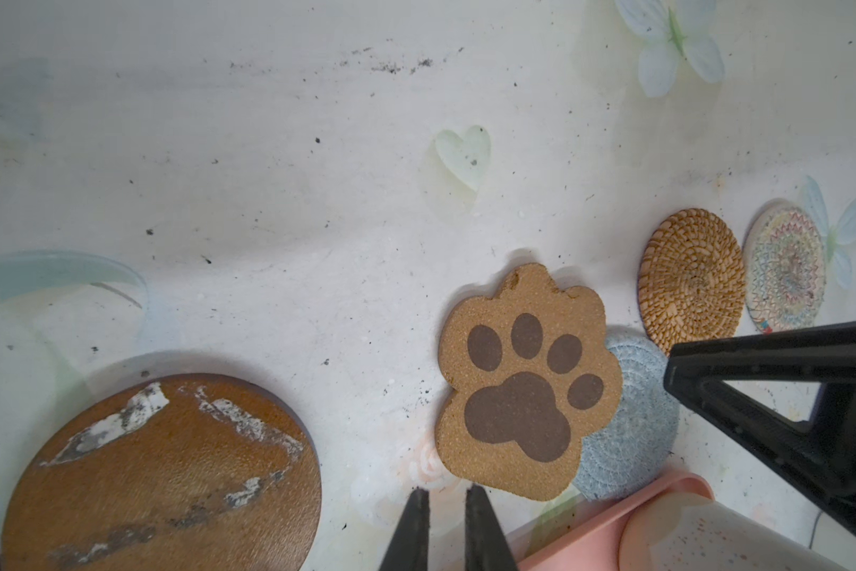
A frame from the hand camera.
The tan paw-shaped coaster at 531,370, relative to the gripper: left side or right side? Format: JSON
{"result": "right"}
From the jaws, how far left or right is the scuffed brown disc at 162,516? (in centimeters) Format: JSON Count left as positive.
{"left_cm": 11.8}
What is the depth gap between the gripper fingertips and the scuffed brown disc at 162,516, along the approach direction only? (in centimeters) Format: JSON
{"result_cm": 3.3}
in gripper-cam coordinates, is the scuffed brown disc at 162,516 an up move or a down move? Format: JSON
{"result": "down"}
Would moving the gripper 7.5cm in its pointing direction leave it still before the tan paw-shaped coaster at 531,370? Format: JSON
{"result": true}
